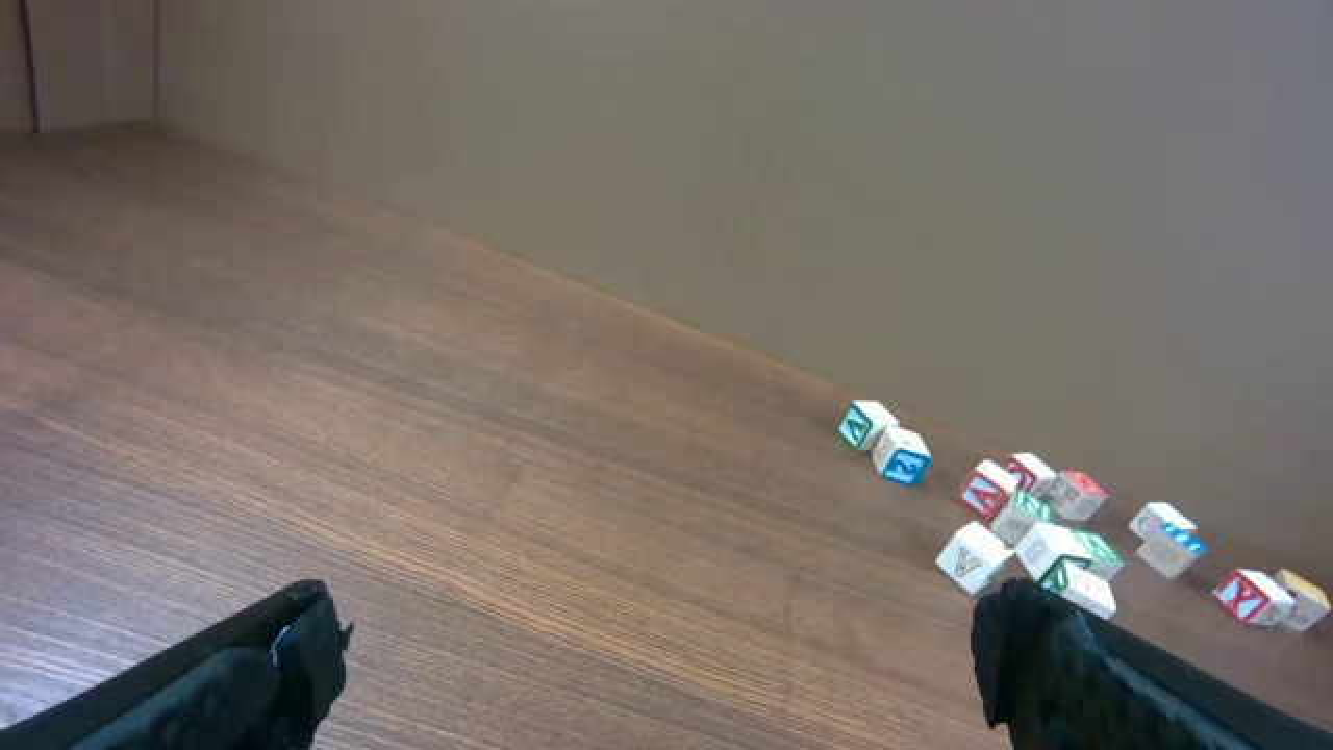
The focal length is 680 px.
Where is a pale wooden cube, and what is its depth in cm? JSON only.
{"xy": [973, 555], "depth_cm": 42.3}
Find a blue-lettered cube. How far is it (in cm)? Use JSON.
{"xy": [900, 455], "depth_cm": 50.8}
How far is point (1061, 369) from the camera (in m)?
0.604
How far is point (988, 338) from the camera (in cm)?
60.3
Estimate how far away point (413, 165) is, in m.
0.616
